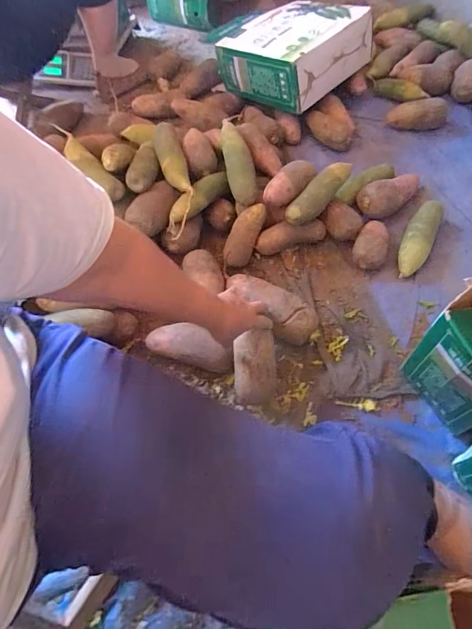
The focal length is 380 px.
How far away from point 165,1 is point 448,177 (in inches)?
40.50

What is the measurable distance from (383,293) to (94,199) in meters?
0.601

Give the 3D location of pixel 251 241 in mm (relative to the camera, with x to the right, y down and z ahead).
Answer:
(38, -156, 767)

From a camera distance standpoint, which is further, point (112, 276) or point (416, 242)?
point (416, 242)

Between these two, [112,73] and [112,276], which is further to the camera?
[112,73]

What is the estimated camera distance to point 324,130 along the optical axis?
0.879m

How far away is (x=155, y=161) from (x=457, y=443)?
0.772m

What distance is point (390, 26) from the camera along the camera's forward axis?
3.357 feet

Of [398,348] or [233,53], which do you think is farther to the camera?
[233,53]

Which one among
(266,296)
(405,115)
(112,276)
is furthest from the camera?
(405,115)

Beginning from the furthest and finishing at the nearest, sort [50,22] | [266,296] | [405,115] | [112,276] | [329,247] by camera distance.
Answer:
[50,22], [405,115], [329,247], [266,296], [112,276]

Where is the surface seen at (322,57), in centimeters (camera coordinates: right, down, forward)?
(20.1, -59.7, 77.8)

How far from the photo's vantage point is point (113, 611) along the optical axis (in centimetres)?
60.7

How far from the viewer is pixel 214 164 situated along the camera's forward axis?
81.6cm

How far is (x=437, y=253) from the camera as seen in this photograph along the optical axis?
74.9 centimetres

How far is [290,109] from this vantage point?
87.7 centimetres

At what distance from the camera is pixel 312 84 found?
2.674 feet

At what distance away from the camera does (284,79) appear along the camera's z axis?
0.805 meters

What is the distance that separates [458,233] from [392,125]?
375 mm

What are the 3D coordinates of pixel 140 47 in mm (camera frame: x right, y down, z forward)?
(-292, -841, 1125)

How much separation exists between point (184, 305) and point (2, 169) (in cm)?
26.4

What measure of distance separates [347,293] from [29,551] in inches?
24.02

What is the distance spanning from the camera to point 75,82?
43.42 inches
